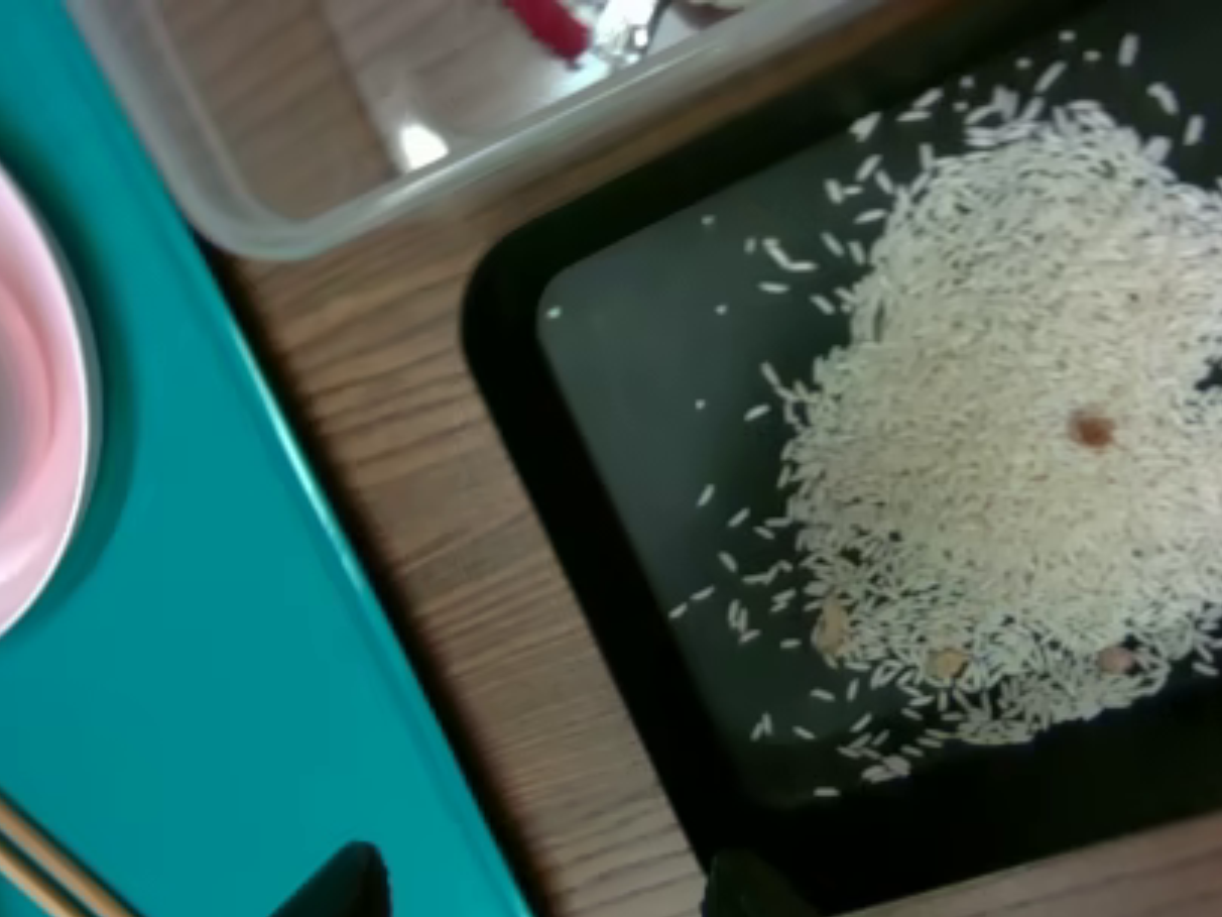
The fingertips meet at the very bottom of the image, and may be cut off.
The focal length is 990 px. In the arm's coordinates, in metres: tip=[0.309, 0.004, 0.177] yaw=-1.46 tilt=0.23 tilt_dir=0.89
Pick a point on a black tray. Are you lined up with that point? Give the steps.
Black tray: at (600, 373)
Spot straight below the gripper: (656, 493)
Error right in the picture ≈ -0.016 m
Error up in the picture ≈ 0.033 m
Picture right, in the arm's axes = (cos(yaw), sin(yaw)) = (cos(-1.46), sin(-1.46)) = (0.111, -0.994)
Picture up, in the arm's axes = (-sin(yaw), cos(yaw)) = (0.994, 0.111)
Move = error right × picture right + error up × picture up = -0.016 × (0.111, -0.994) + 0.033 × (0.994, 0.111) = (0.031, 0.020) m
Target = tip + move = (0.309, 0.004) + (0.031, 0.020) = (0.340, 0.024) m
Distance to move = √(0.031² + 0.020²) = 0.037 m
Lined up (within 0.02 m)? 0.037 ≥ 0.02, so no
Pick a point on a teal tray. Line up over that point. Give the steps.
Teal tray: at (198, 721)
Spot straight below the gripper: (656, 493)
Error right in the picture ≈ -0.146 m
Error up in the picture ≈ -0.081 m
Picture right, in the arm's axes = (cos(yaw), sin(yaw)) = (cos(-1.46), sin(-1.46)) = (0.111, -0.994)
Picture up, in the arm's axes = (-sin(yaw), cos(yaw)) = (0.994, 0.111)
Move = error right × picture right + error up × picture up = -0.146 × (0.111, -0.994) + (-0.081) × (0.994, 0.111) = (-0.097, 0.136) m
Target = tip + move = (0.309, 0.004) + (-0.097, 0.136) = (0.212, 0.140) m
Distance to move = √((-0.097)² + 0.136²) = 0.167 m
Already lined up (within 0.02 m)? 0.167 ≥ 0.02, so no
